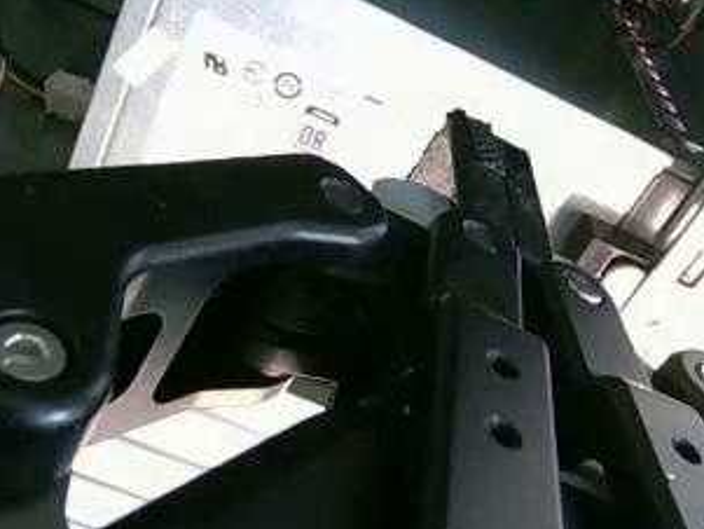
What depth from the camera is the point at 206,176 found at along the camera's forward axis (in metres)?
0.105

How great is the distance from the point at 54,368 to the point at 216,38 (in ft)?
0.487

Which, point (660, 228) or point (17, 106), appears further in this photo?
point (17, 106)

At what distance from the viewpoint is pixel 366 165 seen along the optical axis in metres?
0.225

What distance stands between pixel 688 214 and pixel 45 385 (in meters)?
0.176

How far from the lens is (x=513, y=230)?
13.0 cm

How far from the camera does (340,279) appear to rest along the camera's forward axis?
0.366 feet

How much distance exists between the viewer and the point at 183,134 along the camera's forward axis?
0.225 metres

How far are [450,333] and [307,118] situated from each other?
134 millimetres

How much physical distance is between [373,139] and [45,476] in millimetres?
156

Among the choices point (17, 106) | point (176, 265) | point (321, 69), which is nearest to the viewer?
point (176, 265)

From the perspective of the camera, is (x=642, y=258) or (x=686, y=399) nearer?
(x=686, y=399)

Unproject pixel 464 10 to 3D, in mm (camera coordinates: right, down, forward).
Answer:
(29, -64, 231)

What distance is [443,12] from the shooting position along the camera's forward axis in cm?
22.3

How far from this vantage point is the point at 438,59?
20.8cm

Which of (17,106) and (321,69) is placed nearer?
(321,69)

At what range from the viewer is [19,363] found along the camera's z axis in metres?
0.073

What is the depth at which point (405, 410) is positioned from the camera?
0.300ft

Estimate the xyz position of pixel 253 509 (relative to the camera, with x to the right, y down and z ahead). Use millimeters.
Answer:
(-8, 19, 74)

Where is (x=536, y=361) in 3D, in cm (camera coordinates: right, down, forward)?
(1.9, 1.0, 9.4)

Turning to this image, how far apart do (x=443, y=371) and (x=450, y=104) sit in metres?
0.136

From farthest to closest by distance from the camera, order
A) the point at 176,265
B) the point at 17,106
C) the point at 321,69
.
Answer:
the point at 17,106, the point at 321,69, the point at 176,265

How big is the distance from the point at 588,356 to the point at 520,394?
2.1 centimetres
